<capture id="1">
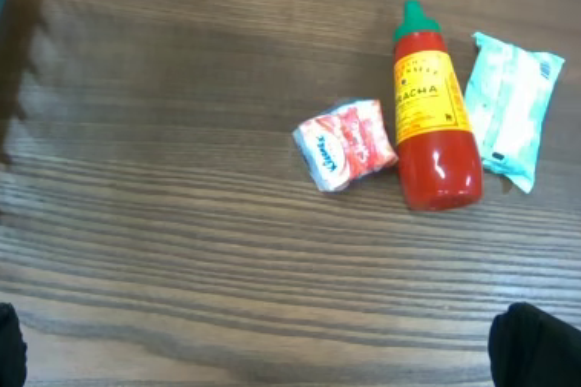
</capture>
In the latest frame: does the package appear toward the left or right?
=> right
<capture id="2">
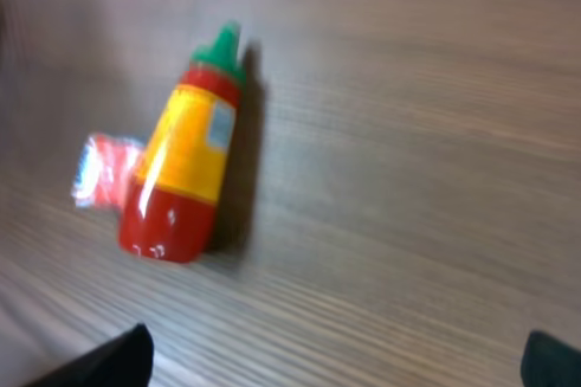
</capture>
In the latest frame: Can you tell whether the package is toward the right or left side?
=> left
